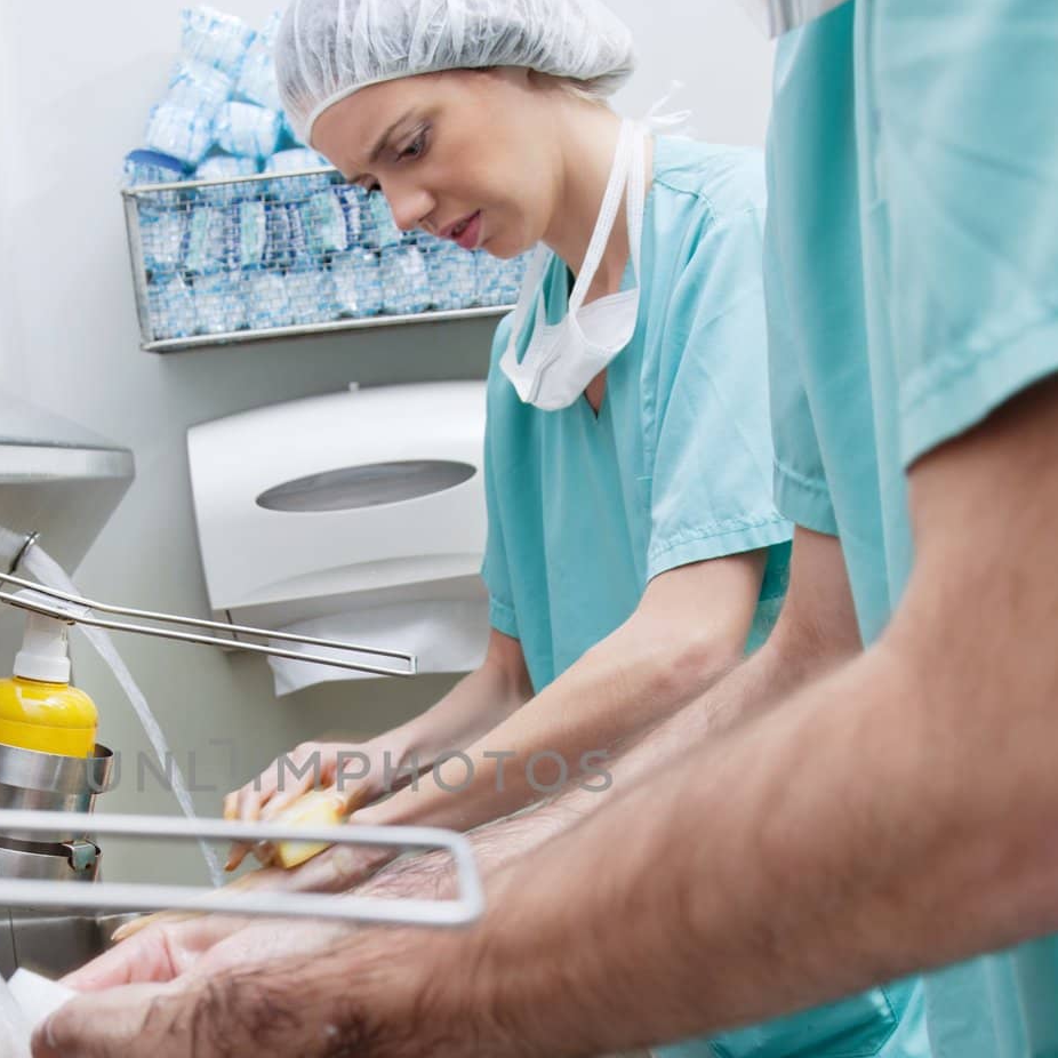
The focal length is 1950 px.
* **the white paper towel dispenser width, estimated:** 0.9 feet
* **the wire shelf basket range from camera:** 5.6 feet
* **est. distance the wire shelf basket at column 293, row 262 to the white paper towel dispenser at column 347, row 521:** 0.8 feet
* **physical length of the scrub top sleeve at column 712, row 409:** 0.7 feet
